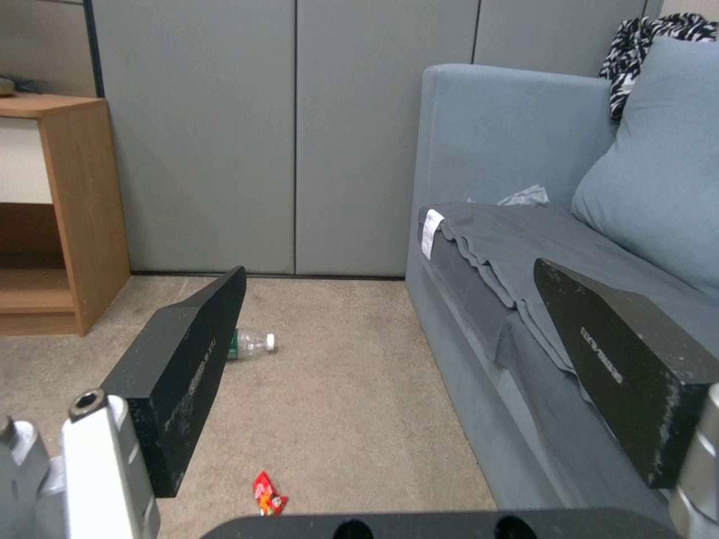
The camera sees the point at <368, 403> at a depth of eighty centimetres.
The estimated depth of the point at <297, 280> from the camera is one hundred twenty centimetres.
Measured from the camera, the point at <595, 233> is seventy-nine centimetres away.
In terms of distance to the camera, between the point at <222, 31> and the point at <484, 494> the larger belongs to the point at <222, 31>.
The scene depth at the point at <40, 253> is one hundred three centimetres.
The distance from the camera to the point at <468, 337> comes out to sixty-six centimetres.
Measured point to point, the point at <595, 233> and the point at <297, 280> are eighty-four centimetres apart.
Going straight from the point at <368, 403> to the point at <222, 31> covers seventy-eight centimetres.
